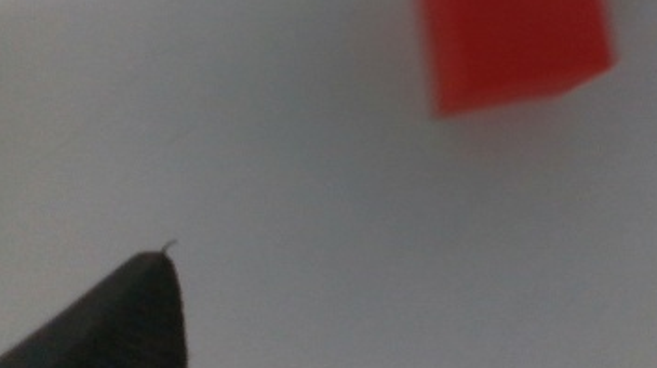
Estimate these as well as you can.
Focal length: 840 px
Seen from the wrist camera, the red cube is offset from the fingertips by 3 centimeters to the right.
